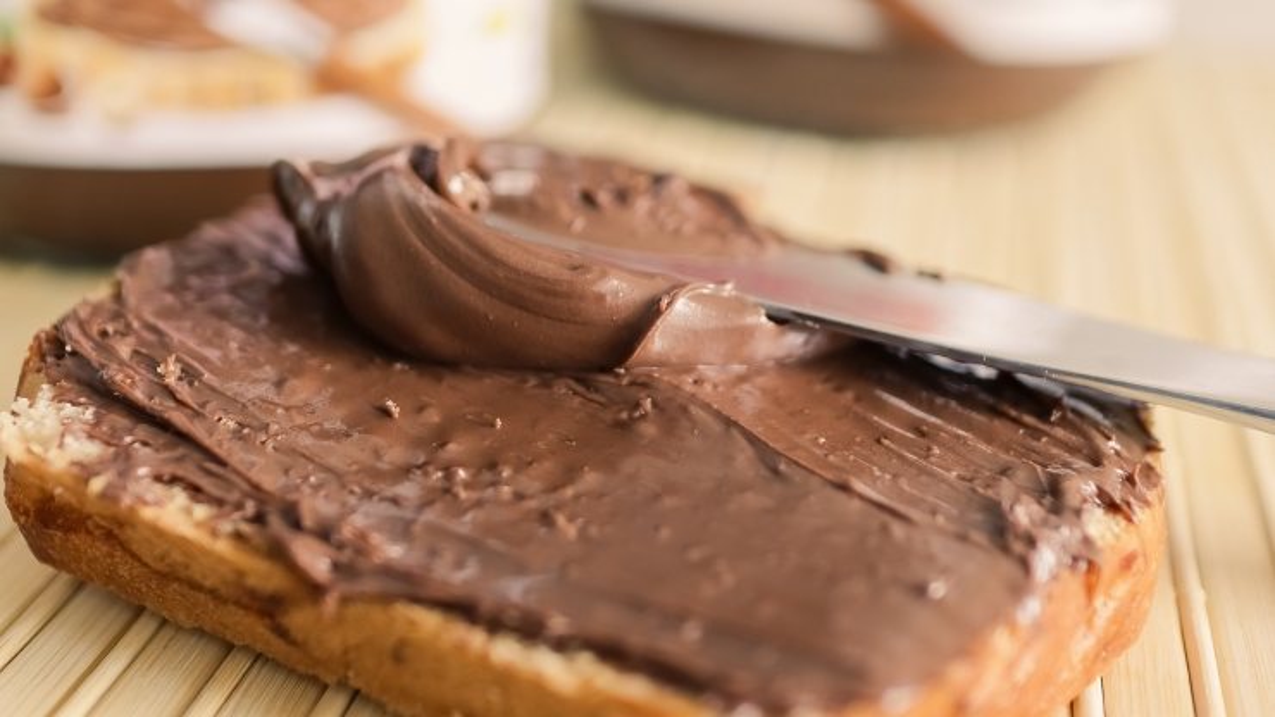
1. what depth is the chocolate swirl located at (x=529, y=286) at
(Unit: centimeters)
About 18.8 cm
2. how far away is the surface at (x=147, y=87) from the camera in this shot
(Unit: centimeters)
About 23.0 cm
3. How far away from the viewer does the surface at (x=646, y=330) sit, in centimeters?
About 18.7 cm
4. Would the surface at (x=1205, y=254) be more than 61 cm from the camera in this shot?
No
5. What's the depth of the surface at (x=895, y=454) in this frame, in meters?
About 0.180 m
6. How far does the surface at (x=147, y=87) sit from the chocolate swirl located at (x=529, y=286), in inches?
About 2.7 in
